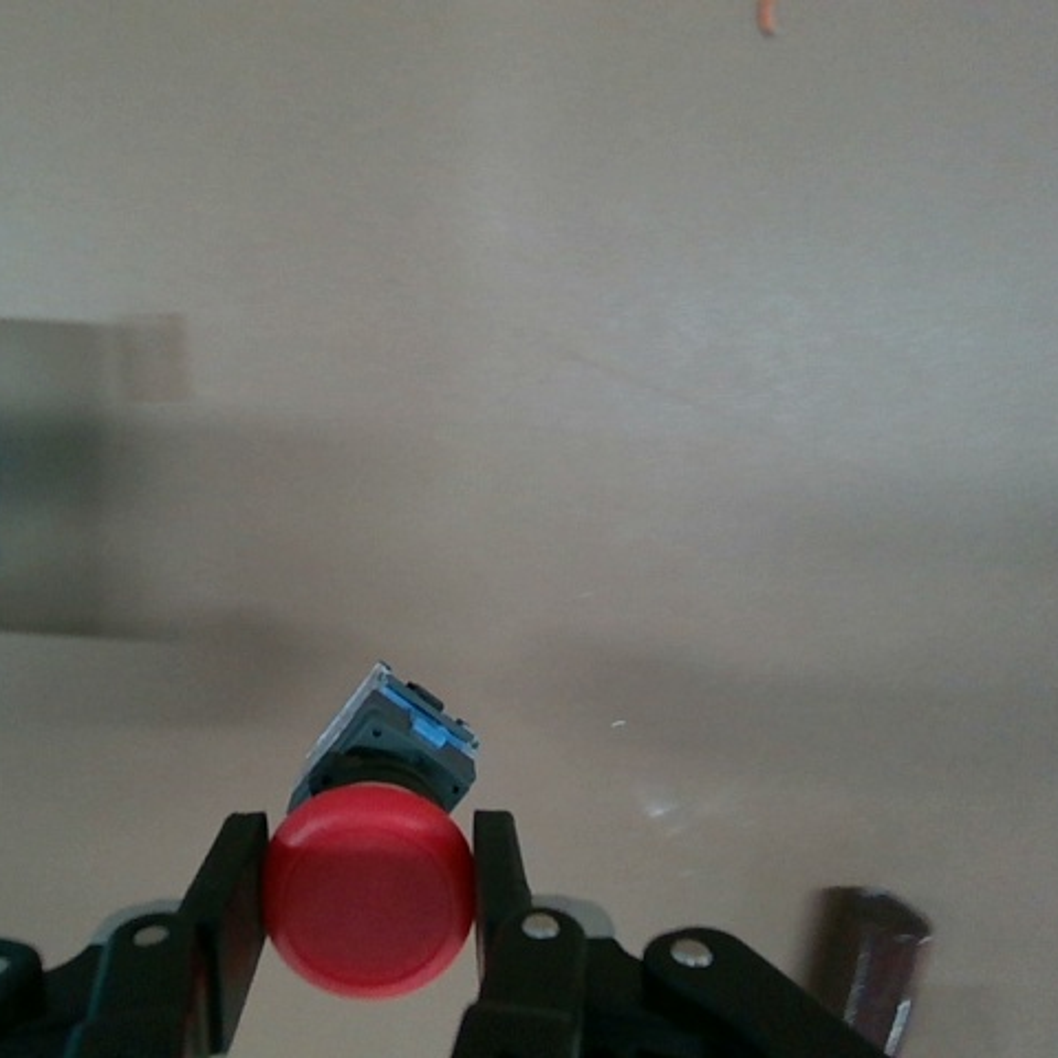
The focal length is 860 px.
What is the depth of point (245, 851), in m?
0.14
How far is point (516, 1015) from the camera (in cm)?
9.1
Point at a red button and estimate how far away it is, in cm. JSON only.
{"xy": [369, 871], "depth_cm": 15.2}
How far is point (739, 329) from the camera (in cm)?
29.1
